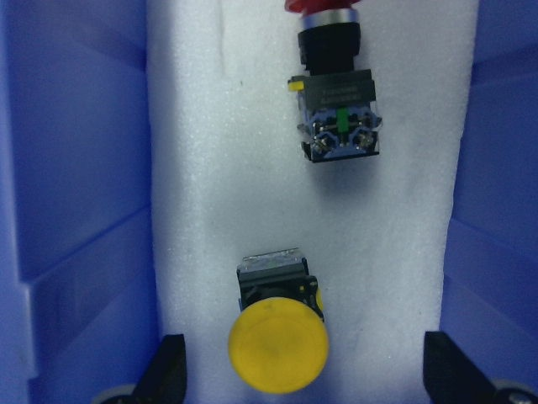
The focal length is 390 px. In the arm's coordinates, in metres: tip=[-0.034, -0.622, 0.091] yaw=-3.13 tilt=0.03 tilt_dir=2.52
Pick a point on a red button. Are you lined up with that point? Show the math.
Red button: at (336, 109)
Going straight down, the gripper lands at: (301, 343)
Gap right in the picture ≈ 0.020 m
Gap up in the picture ≈ 0.097 m
Picture right, in the arm's axes = (cos(yaw), sin(yaw)) = (cos(-3.13), sin(-3.13)) = (-1.000, -0.012)
Picture up, in the arm's axes = (-sin(yaw), cos(yaw)) = (0.012, -1.000)
Move = gap right · picture right + gap up · picture up = 0.020 · (-1.000, -0.012) + 0.097 · (0.012, -1.000) = (-0.019, -0.097) m
New position = tip + move = (-0.034, -0.622) + (-0.019, -0.097) = (-0.053, -0.719) m
Distance to move = √((-0.019)² + (-0.097)²) = 0.099 m
Lined up (within 0.02 m)? 0.099 ≥ 0.02, so no
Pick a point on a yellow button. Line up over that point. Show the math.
Yellow button: at (277, 350)
Going straight down, the gripper lands at: (301, 343)
Gap right in the picture ≈ -0.010 m
Gap up in the picture ≈ 0.005 m
Picture right, in the arm's axes = (cos(yaw), sin(yaw)) = (cos(-3.13), sin(-3.13)) = (-1.000, -0.012)
Picture up, in the arm's axes = (-sin(yaw), cos(yaw)) = (0.012, -1.000)
Move = gap right · picture right + gap up · picture up = -0.010 · (-1.000, -0.012) + 0.005 · (0.012, -1.000) = (0.010, -0.005) m
New position = tip + move = (-0.034, -0.622) + (0.010, -0.005) = (-0.024, -0.627) m
Distance to move = √(0.010² + (-0.005)²) = 0.011 m
Lined up already (within 0.02 m)? 0.011 < 0.02, so yes
